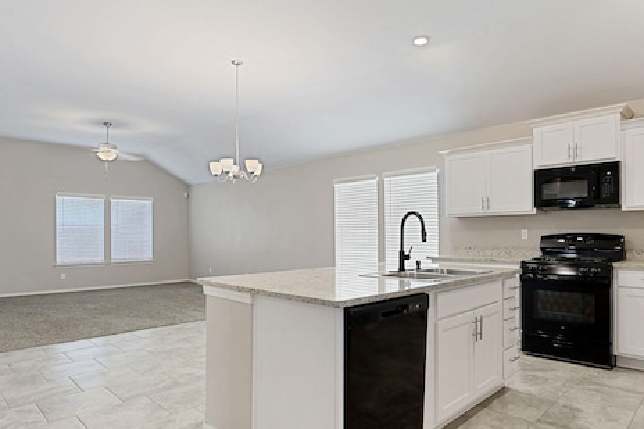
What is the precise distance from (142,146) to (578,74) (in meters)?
7.59

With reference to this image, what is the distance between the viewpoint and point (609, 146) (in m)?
3.73

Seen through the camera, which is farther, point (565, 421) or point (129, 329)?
point (129, 329)

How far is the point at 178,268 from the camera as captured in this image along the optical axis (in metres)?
10.4

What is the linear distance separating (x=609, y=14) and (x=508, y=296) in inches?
87.5

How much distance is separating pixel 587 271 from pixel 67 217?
29.8 ft

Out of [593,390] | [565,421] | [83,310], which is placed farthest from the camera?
[83,310]

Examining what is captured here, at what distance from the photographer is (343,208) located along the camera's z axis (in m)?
6.91

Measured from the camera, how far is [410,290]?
2.11 m

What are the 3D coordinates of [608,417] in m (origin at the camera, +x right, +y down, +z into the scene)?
(1.86, 1.32, 2.59)

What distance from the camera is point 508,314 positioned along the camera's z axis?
309cm

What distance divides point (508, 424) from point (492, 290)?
0.85 metres

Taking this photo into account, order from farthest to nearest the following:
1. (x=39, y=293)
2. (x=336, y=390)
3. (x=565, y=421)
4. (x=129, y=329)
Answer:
(x=39, y=293), (x=129, y=329), (x=565, y=421), (x=336, y=390)

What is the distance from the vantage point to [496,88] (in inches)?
169

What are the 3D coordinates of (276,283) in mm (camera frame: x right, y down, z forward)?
(-244, 386, 2335)

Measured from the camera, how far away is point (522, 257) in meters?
4.72

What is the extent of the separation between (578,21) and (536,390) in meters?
2.85

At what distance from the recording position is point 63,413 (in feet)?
9.46

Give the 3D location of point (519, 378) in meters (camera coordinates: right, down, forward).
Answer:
(1.64, 1.36, 3.35)

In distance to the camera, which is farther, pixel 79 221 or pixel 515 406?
pixel 79 221

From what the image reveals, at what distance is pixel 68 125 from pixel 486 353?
715cm

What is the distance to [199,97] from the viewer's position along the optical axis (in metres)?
5.53

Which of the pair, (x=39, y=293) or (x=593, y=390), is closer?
(x=593, y=390)
